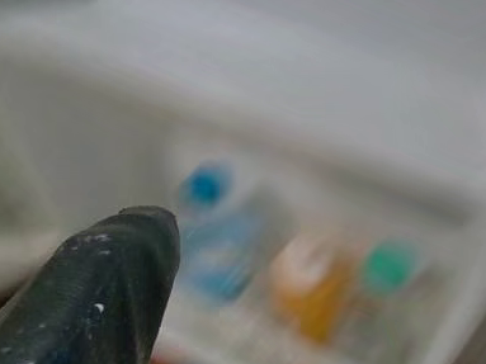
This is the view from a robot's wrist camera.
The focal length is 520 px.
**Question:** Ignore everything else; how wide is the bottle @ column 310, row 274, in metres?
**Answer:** 0.06m wide.

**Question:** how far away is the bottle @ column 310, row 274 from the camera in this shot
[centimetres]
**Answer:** I'd estimate 40cm.

